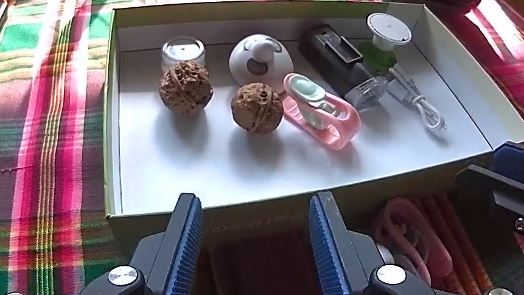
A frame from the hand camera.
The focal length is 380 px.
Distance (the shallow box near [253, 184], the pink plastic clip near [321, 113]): 2.1 in
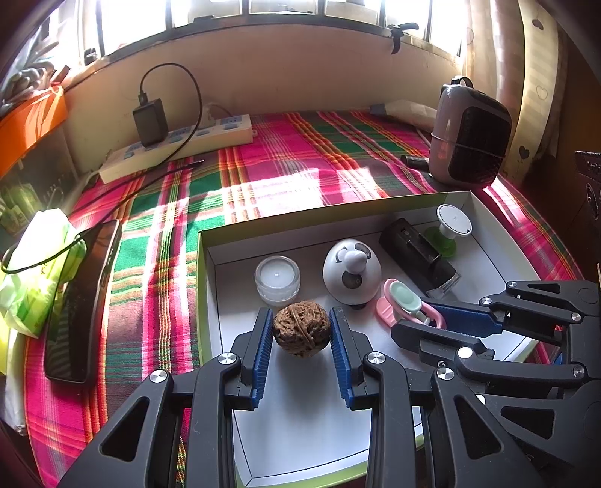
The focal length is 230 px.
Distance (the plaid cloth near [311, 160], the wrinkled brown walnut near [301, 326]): 8.5 in
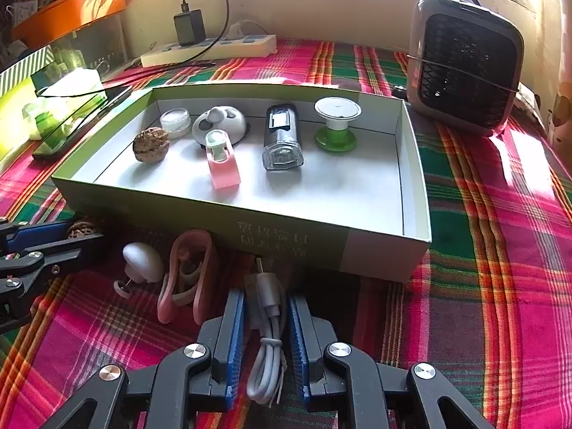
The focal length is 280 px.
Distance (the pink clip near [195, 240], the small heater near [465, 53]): 10.6 in
